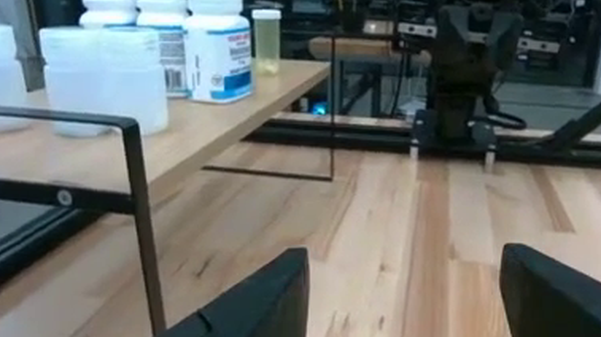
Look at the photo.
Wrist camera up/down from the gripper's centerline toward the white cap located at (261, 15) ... Up.
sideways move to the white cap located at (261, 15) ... 10.1 centimeters to the left.
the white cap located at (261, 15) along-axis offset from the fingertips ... 40.9 centimeters.
